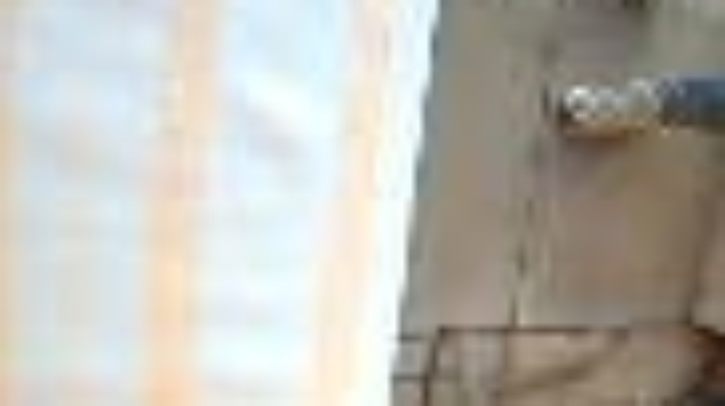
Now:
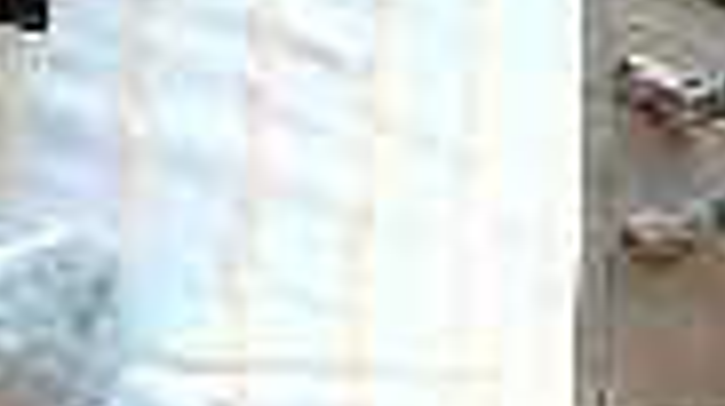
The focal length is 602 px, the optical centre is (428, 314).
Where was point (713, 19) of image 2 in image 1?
out of view
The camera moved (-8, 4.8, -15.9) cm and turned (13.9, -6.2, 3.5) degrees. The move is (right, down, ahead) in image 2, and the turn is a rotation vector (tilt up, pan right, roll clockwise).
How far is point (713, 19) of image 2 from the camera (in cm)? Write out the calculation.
In image 1: out of view, so can't triangulate
Depth ≈ 149.8 cm
